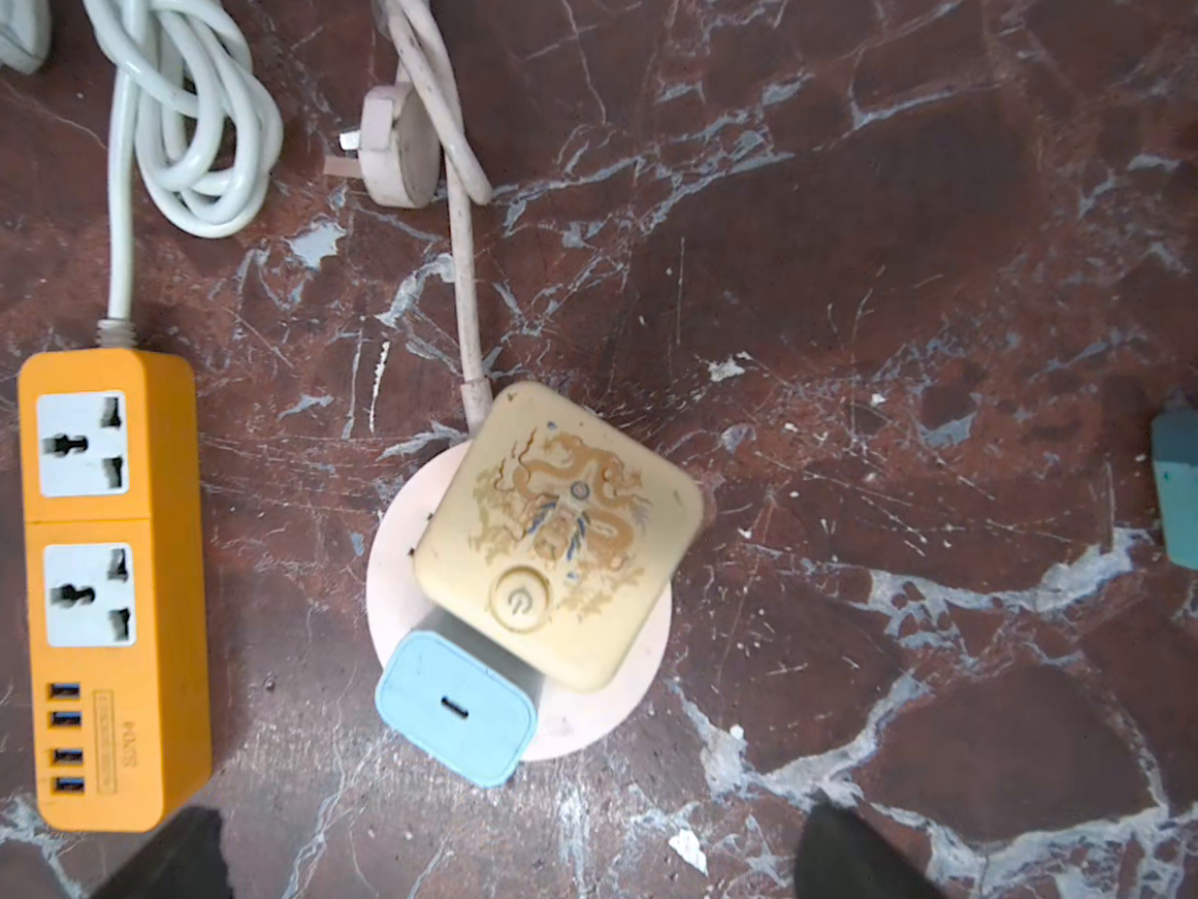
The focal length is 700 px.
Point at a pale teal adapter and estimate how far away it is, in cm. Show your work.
Pixel: (455, 691)
Opposite edges: (395, 653), (529, 744)
Size in the image = √((529 - 395)² + (744 - 653)²) = 162 px
Real size ≈ 4.3 cm
Distance = focal length · real size / size in the image = 700 · 4.3 / 162 = 18.6 cm
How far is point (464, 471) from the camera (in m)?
0.172
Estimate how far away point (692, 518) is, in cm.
16.5
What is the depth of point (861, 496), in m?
0.242
